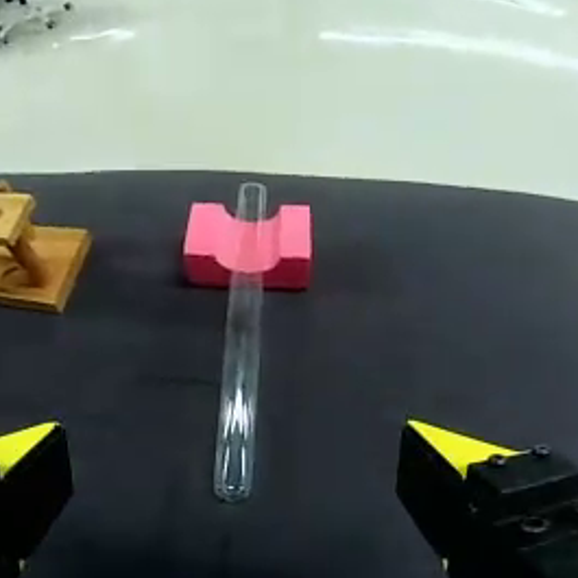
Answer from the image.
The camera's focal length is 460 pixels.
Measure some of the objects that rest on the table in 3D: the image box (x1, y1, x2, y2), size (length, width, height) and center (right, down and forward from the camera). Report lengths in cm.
1. pink block: [183, 203, 312, 290]; [8.0, 4.3, 3.9]; [-2.6, -2.4, 30.2] cm

